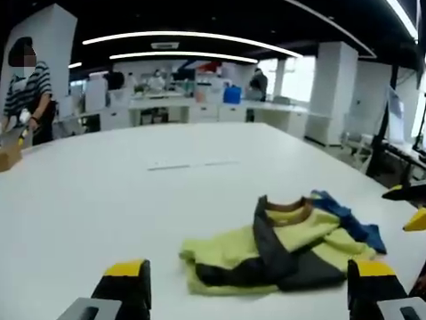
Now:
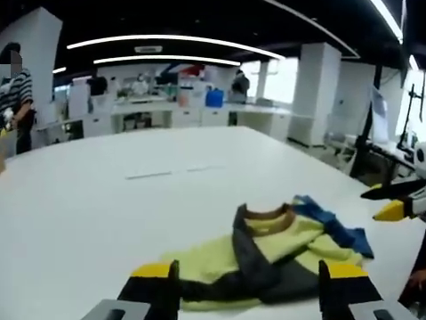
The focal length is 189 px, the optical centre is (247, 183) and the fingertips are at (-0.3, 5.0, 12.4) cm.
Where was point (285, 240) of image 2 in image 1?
[303, 231]
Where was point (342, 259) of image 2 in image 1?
[357, 253]
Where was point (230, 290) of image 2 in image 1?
[251, 275]
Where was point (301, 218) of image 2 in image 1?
[318, 212]
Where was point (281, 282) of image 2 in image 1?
[298, 271]
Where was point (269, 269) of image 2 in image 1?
[288, 258]
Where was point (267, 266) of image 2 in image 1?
[285, 255]
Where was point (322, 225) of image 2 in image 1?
[338, 219]
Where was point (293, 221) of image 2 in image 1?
[311, 214]
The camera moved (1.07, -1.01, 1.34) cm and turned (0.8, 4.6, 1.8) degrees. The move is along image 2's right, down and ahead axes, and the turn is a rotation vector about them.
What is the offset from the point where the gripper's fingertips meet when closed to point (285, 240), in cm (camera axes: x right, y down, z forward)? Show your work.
In image 1: (303, 231)
Lens distortion: small
Corrected for the turn = (303, 231) rotated by (-0.8, -4.6, -1.8) degrees = (288, 231)
Parallax in y = 231 - 240 = -9 px, too small to triangulate
Depth by eye ~ 30.2 cm
Right of the camera ~ 6.2 cm
Down from the camera ~ 9.5 cm
Offset = (right, down, depth) - fingertips = (6.2, 9.5, 30.2) - (-0.3, 5.0, 12.4) = (6.5, 4.5, 17.8) cm
Between the fingers? no
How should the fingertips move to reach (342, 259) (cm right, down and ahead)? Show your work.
In image 1: (357, 253)
Lens distortion: too large to triangulate
Depth by eye ~ 27.5 cm
Right of the camera ~ 16.2 cm
Down from the camera ~ 13.1 cm
Offset = (right, down, depth) - fingertips = (16.2, 13.1, 27.5) - (-0.3, 5.0, 12.4) = (16.5, 8.1, 15.1) cm
Between the fingers? no
